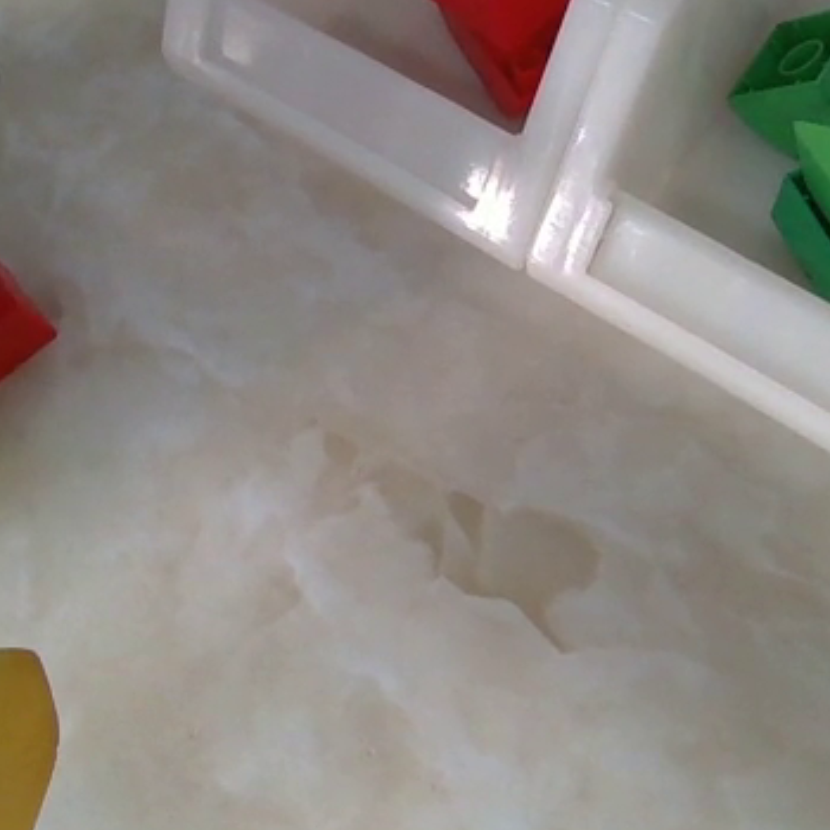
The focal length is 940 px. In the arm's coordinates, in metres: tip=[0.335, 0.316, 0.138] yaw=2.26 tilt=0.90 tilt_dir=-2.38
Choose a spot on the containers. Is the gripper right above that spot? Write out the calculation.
Containers: at (556, 219)
Spot straight below the gripper: (558, 746)
Gap right in the picture: about 0.004 m
Gap up in the picture: about 0.108 m
Picture right, in the arm's axes = (cos(yaw), sin(yaw)) = (cos(2.26), sin(2.26)) = (-0.636, 0.772)
Picture up, in the arm's axes = (-sin(yaw), cos(yaw)) = (-0.772, -0.636)
Move = gap right * picture right + gap up * picture up = 0.004 * (-0.636, 0.772) + 0.108 * (-0.772, -0.636) = (-0.086, -0.066) m
Goal = tip + move = (0.335, 0.316) + (-0.086, -0.066) = (0.249, 0.250) m
Distance to move = sqrt((-0.086)^2 + (-0.066)^2) = 0.108 m
Lined up (within 0.02 m)? 0.108 >= 0.02, so no
